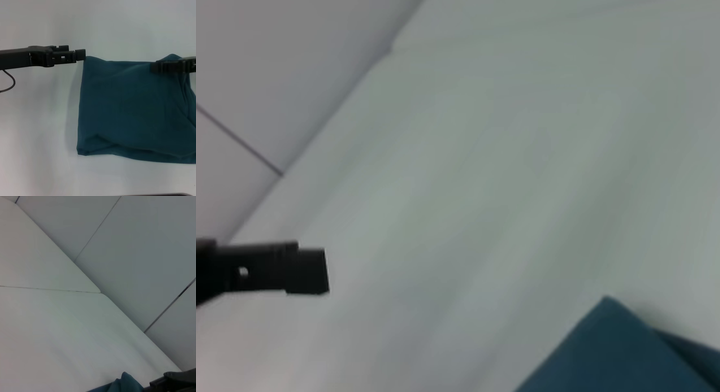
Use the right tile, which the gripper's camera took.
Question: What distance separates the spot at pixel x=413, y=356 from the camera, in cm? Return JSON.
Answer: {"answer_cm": 45.5}

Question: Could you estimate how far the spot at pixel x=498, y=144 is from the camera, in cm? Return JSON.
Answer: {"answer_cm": 55.5}

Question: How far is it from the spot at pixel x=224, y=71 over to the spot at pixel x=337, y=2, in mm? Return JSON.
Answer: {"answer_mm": 153}

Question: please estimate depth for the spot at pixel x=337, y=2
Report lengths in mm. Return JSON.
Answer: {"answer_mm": 900}

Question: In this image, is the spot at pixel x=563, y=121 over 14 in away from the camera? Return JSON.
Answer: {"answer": true}

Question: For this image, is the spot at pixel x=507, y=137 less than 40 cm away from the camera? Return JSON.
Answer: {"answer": false}

